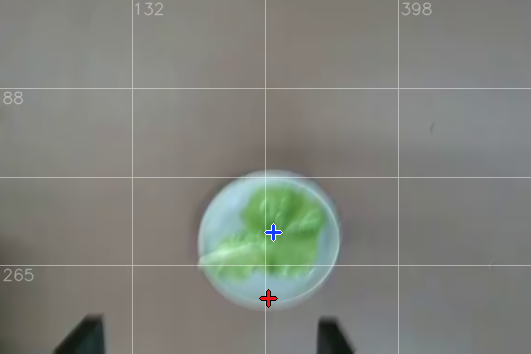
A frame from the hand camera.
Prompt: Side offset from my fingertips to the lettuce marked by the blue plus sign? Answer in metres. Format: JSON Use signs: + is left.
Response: {"left_m": -0.057}

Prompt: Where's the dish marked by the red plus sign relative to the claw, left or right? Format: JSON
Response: {"value": "right"}

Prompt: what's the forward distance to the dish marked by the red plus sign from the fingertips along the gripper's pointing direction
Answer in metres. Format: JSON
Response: {"value_m": 0.335}

